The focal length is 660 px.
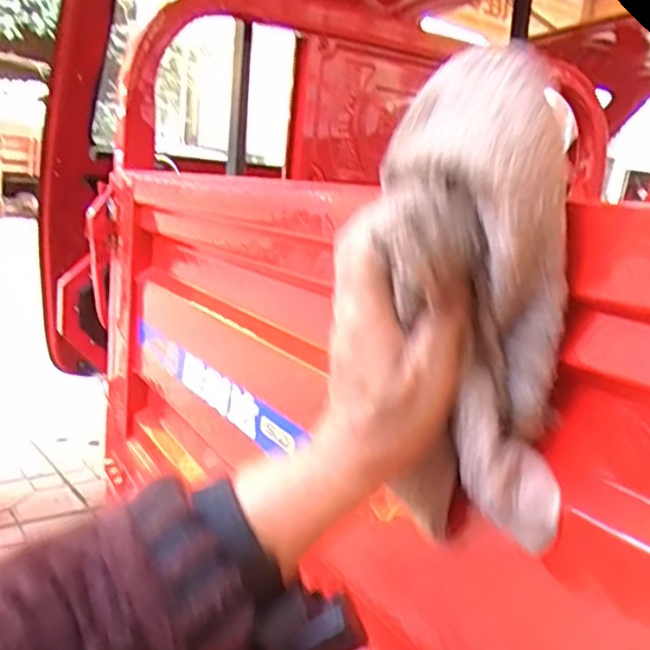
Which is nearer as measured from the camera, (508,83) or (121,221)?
(508,83)

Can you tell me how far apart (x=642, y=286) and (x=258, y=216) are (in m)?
0.978

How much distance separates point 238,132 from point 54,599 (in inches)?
38.38

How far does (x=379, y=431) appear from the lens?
32.6 centimetres

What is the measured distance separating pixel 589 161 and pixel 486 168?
135.8 centimetres

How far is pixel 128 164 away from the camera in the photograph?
94.6 cm

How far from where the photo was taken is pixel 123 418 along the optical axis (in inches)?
41.60

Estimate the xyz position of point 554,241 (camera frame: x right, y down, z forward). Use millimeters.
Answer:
(101, -37, 291)

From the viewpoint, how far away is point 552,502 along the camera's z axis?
324mm

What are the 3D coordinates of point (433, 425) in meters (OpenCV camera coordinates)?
(0.054, 0.050, 0.333)

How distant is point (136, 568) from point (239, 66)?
0.983 m

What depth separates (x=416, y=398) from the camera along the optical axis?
1.066 ft

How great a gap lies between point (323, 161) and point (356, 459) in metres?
0.919

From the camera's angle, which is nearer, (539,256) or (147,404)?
(539,256)

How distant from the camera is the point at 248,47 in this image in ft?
3.553

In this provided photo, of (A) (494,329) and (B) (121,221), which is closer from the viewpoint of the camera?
(A) (494,329)

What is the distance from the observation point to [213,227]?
107.6 centimetres

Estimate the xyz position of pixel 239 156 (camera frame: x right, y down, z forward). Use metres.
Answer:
(-0.151, -0.298, 1.175)

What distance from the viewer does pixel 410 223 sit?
0.301 metres

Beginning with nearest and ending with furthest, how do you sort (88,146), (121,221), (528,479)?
(528,479)
(121,221)
(88,146)

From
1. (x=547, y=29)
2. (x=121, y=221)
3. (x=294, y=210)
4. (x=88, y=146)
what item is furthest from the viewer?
(x=547, y=29)

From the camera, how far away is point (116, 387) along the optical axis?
1.037 meters

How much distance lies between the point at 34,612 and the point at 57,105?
159.1 cm
